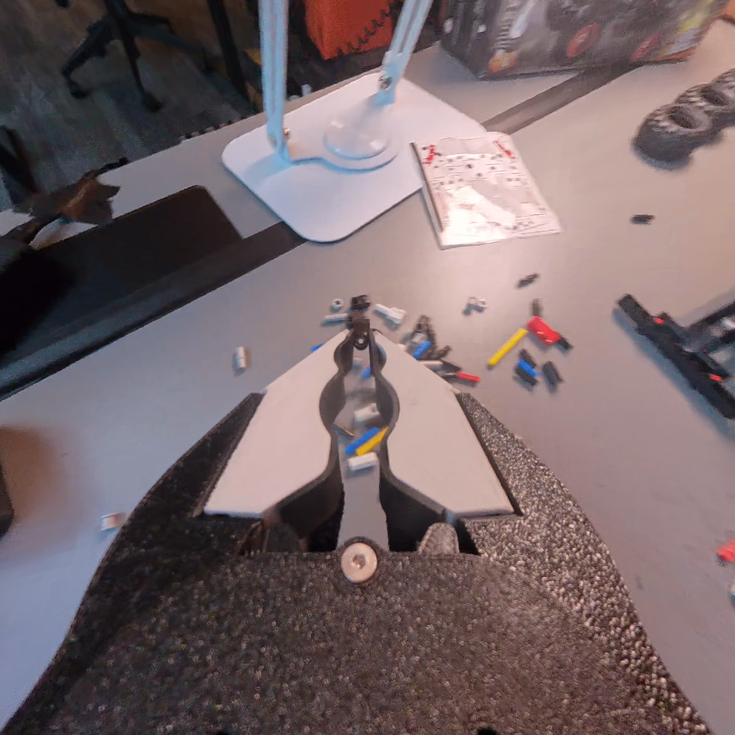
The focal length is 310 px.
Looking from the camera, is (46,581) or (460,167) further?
(460,167)

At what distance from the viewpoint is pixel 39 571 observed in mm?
166

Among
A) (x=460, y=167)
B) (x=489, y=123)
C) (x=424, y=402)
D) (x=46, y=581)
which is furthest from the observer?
(x=489, y=123)

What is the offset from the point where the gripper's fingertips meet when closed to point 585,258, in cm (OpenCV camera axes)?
(18.0, -7.6, 10.2)

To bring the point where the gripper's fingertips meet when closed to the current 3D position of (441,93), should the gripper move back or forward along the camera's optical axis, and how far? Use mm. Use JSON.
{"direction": "forward", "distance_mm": 189}

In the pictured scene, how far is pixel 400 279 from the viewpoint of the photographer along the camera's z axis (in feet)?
0.807

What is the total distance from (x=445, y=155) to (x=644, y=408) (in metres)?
0.270

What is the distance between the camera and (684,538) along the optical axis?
177 millimetres

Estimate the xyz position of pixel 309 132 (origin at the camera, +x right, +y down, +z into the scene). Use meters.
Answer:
(-0.057, -0.231, 0.303)

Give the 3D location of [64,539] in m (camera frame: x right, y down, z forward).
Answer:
(-0.169, 0.096, 0.172)

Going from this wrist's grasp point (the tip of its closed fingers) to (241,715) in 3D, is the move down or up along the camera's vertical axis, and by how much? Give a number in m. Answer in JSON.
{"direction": "down", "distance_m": 0.057}

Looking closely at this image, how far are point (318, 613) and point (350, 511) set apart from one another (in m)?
0.143

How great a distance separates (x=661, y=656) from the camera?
15.6 cm

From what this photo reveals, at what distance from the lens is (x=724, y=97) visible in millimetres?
303

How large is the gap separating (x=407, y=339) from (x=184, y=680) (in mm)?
201

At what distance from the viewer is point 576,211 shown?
10.85 inches

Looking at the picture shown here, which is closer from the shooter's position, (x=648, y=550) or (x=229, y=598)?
(x=229, y=598)

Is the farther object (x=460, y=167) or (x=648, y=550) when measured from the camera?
(x=460, y=167)

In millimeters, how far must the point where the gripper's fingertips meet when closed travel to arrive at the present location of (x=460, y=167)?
237

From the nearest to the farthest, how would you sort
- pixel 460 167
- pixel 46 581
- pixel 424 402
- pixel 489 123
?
pixel 424 402
pixel 46 581
pixel 460 167
pixel 489 123

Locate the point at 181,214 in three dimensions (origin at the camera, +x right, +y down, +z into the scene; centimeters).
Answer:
(-16.2, -13.4, 26.9)

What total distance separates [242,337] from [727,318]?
342mm

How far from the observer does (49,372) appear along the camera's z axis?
212mm

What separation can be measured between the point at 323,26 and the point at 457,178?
6.428 ft

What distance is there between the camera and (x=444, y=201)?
0.273m

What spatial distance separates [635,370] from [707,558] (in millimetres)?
114

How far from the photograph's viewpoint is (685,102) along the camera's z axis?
0.303 m
